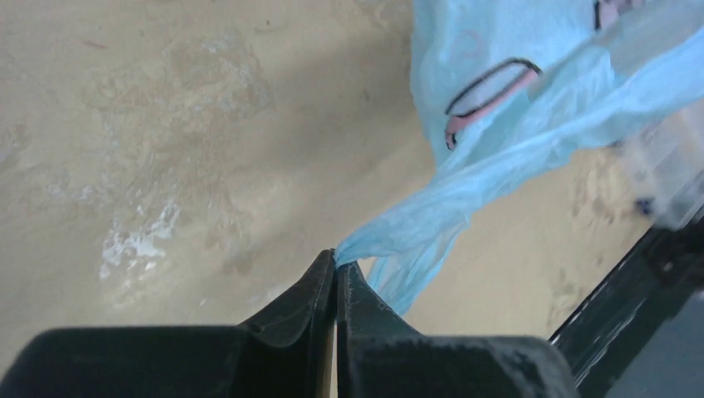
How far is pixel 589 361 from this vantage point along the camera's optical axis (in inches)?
18.01

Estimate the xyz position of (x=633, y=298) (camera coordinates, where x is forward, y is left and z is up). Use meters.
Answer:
(0.494, -0.386, -0.136)

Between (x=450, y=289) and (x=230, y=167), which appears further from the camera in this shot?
(x=450, y=289)

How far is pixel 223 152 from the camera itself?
317 mm

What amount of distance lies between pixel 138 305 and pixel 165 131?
14.6 centimetres

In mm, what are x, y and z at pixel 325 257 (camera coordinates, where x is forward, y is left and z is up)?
(135, 12, -21)

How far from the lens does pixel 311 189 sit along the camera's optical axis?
1.130 feet

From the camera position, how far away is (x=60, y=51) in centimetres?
27.8

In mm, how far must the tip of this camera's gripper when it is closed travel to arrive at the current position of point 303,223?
196

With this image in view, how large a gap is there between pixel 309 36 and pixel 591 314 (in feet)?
1.602

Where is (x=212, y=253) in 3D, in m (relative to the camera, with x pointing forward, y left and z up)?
(0.310, 0.127, -0.045)

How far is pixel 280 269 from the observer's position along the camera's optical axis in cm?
33.0

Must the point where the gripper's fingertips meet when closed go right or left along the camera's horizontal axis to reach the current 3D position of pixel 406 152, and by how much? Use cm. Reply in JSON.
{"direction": "right", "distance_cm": 6.0}

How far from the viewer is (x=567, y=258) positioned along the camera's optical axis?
0.461 metres

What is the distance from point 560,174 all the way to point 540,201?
0.051 m

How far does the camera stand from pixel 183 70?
30.8 cm

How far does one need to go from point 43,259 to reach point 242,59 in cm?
22.8

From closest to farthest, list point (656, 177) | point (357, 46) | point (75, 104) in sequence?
point (75, 104) < point (357, 46) < point (656, 177)

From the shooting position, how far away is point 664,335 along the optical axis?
1.672ft

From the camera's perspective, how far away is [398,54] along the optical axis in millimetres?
386

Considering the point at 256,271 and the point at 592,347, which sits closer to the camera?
the point at 256,271

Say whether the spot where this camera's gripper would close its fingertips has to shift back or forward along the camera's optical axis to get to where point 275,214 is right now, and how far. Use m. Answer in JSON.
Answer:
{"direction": "forward", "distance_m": 0.183}

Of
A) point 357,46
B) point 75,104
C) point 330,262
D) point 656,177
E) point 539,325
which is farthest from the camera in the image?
point 656,177

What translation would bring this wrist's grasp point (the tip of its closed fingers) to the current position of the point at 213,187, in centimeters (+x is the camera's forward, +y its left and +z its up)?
(16.5, 11.9, 3.7)

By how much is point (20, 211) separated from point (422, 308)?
358 millimetres

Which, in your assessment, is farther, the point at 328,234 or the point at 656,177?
the point at 656,177

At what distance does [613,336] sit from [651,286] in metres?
0.104
